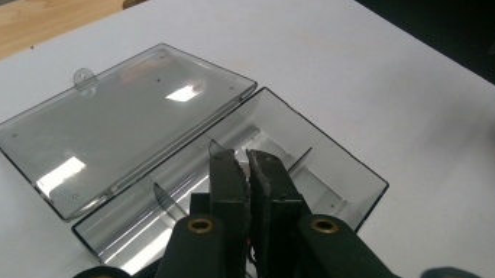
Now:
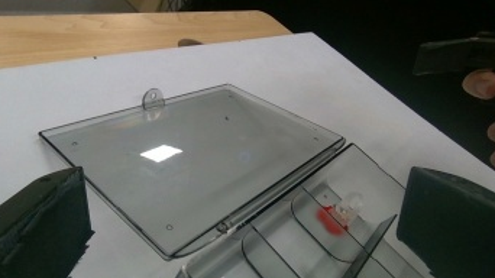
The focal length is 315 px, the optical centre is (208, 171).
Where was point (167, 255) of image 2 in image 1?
[64, 219]
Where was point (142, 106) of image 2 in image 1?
[75, 87]
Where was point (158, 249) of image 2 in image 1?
[59, 215]
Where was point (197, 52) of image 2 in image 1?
[135, 13]
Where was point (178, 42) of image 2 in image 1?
[123, 4]
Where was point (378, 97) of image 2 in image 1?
[344, 14]
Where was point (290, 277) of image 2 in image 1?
hidden
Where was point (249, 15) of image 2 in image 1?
out of view
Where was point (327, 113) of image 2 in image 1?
[275, 48]
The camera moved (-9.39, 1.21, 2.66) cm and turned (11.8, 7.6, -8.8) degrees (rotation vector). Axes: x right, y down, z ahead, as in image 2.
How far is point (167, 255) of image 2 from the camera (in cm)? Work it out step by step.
Match in image 1: (64, 219)
Lens distortion: small
Without the rotation = (64, 219) rotated by (-11.8, -7.6, 8.8) degrees = (-11, 265)
Disparity in x = -11 − 167 = -178 px
Pixels from centre = -11 − 208 = -219 px
Depth = (focal length × move right − pixels from centre × move ahead) / disparity = (315 × (-9.39) − (-219) × 2.66) / (-178) = (-2957.85 − (-582.54)) / (-178) = -2375.31 / (-178) = 13.3 cm
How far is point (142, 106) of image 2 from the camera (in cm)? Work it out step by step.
Match in image 1: (75, 87)
Lens distortion: small
Without the rotation = (75, 87) rotated by (-11.8, -7.6, 8.8) degrees = (40, 128)
Disparity in x = 40 − 142 = -102 px
Pixels from centre = 40 − 208 = -168 px
Depth = (focal length × move right − pixels from centre × move ahead) / disparity = (315 × (-9.39) − (-168) × 2.66) / (-102) = (-2957.85 − (-446.88)) / (-102) = -2510.97 / (-102) = 24.6 cm
